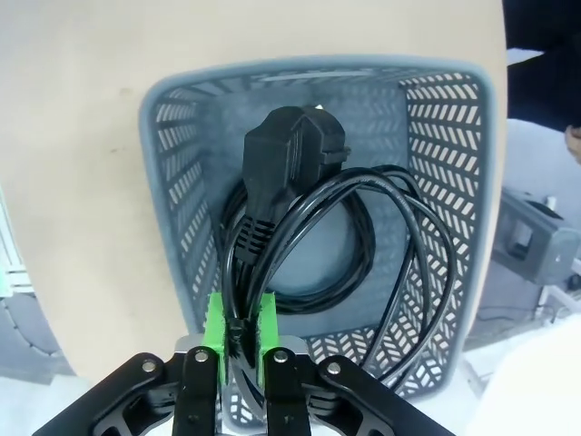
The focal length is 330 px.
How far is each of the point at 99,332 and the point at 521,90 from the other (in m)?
0.90

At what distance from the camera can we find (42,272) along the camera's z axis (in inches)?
12.62

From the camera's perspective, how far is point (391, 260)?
14.10 inches

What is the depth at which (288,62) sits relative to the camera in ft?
0.53

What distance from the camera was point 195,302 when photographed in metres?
0.23

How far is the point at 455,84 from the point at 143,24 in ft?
0.89

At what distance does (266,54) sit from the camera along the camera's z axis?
0.886 ft

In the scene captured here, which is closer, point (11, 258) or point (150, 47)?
point (150, 47)

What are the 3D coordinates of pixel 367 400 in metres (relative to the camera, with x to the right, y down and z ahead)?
(0.021, 0.048, 0.081)

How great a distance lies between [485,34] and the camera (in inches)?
10.79

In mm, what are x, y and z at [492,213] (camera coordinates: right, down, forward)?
(250, -17, 358)

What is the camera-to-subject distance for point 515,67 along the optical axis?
58.2cm

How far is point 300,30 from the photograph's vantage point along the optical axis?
10.39 inches

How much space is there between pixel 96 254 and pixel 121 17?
0.813ft

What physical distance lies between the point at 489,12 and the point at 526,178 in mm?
1377

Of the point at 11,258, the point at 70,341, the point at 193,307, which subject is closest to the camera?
the point at 193,307

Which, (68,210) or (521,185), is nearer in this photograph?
(68,210)

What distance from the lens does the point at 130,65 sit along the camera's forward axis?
0.26 m

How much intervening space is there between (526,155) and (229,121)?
153.6 centimetres

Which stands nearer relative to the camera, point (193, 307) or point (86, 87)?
point (193, 307)

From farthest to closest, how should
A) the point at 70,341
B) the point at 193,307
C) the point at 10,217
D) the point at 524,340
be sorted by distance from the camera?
the point at 524,340, the point at 70,341, the point at 10,217, the point at 193,307

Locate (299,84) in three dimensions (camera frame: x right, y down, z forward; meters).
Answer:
(0.008, -0.127, 0.279)

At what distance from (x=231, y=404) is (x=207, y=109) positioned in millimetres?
280
